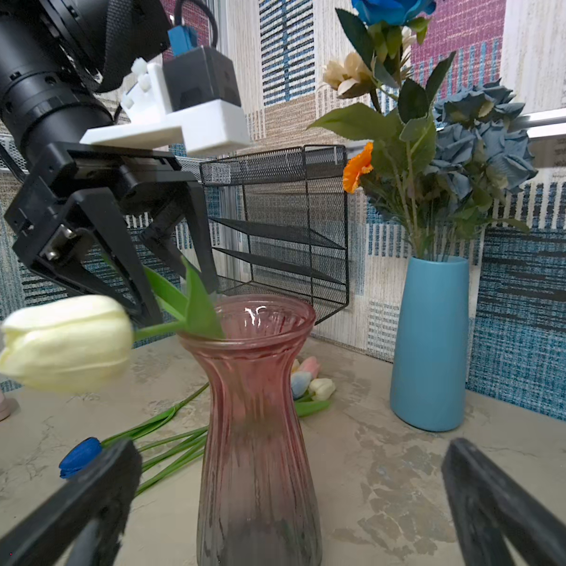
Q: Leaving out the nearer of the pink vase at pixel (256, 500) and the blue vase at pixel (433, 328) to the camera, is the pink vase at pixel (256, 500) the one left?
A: No
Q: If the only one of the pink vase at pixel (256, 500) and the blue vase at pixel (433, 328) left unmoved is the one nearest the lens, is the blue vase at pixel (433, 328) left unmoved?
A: No
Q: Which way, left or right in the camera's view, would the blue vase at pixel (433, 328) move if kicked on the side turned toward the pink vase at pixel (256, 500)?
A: Right
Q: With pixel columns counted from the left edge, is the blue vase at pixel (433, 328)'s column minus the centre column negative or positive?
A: Positive
